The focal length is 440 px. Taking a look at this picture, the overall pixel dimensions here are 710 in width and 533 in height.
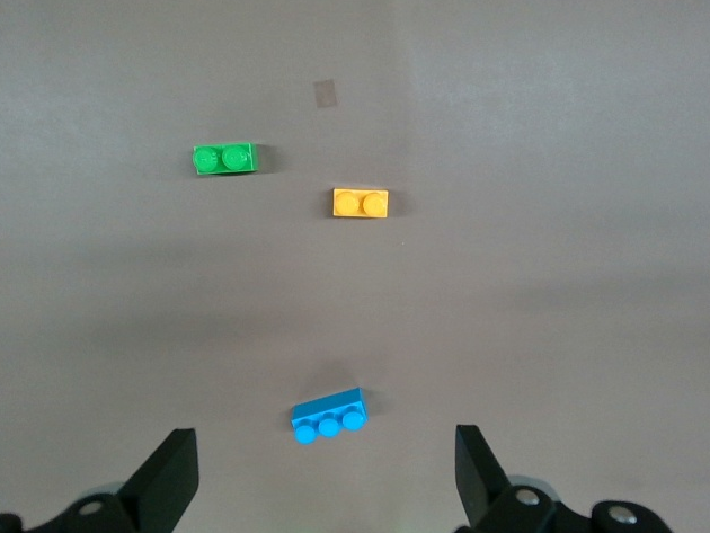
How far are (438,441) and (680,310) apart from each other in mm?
375

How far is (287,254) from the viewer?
21.63 inches

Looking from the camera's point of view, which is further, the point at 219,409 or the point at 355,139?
the point at 219,409

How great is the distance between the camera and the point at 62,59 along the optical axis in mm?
487

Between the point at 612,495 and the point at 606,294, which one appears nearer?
the point at 606,294

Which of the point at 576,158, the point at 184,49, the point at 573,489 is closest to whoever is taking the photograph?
the point at 184,49

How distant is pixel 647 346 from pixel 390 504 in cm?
43.0

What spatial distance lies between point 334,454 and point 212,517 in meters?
0.208

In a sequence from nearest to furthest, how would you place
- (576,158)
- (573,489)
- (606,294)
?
(576,158)
(606,294)
(573,489)

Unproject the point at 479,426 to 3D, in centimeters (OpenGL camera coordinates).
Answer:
(17.7, -22.8, -61.6)

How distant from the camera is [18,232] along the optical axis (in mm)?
529

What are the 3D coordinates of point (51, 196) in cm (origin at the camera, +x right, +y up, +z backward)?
(-36.4, 8.4, -52.1)

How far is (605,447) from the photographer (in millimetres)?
632

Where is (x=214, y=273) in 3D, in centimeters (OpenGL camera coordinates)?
(-17.7, -0.9, -55.1)

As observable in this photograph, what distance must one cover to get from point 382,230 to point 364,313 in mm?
112

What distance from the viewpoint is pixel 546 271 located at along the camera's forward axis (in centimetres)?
56.6

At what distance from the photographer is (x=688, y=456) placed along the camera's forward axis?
0.641 metres

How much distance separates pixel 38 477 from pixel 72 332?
22.8 centimetres

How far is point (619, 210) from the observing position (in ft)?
1.809

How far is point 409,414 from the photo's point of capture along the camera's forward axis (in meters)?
0.607

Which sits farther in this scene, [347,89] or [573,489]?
[573,489]

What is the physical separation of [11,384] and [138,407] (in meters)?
0.164

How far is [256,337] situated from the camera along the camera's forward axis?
0.573 meters
